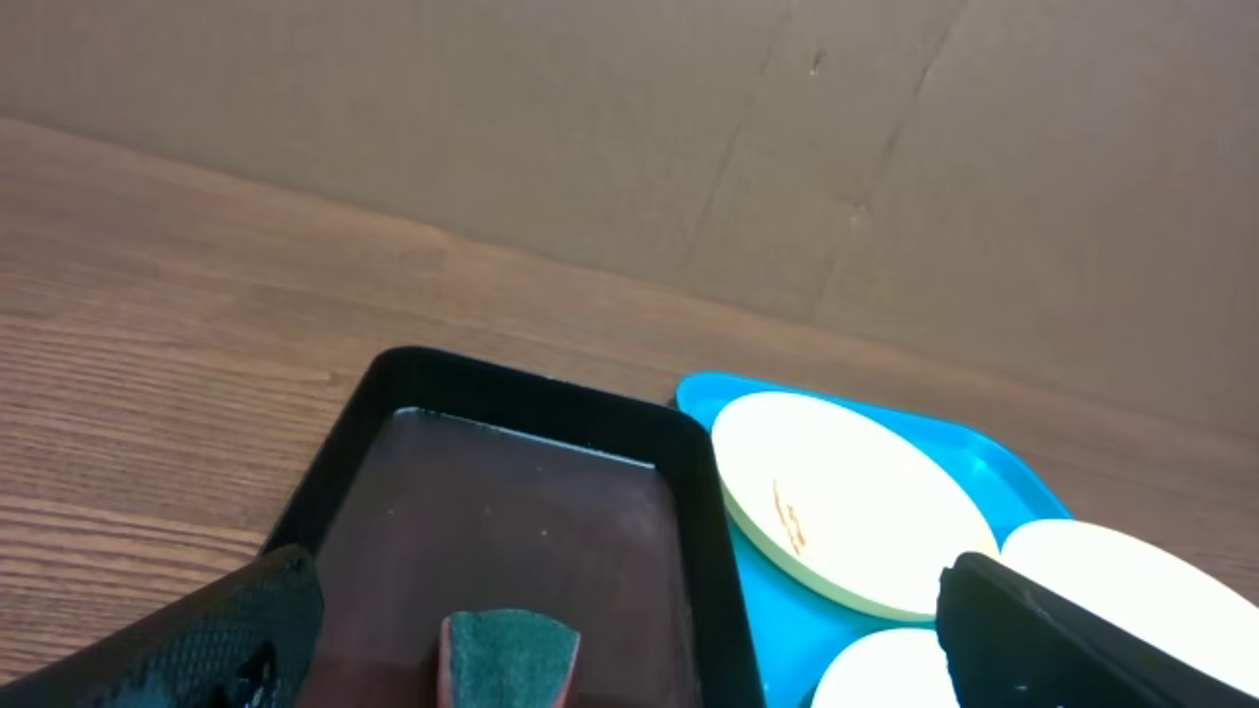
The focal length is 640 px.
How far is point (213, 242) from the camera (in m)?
0.449
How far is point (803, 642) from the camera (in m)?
0.311
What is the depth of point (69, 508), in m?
0.254
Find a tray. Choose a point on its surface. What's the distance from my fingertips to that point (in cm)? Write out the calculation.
Where the fingertips would meet: pixel (625, 581), depth ≈ 9.5 cm
Tray: pixel (508, 488), depth ≈ 33.3 cm
Forward = object depth - fingertip depth = 33.3 - 9.5 = 23.8 cm
Right of the fingertips ≈ -6.3 cm
Down from the fingertips ≈ 3.6 cm
Total distance = sqrt(forward^2 + right^2 + down^2) = sqrt(23.8^2 + (-6.3)^2 + 3.6^2) = 24.9 cm
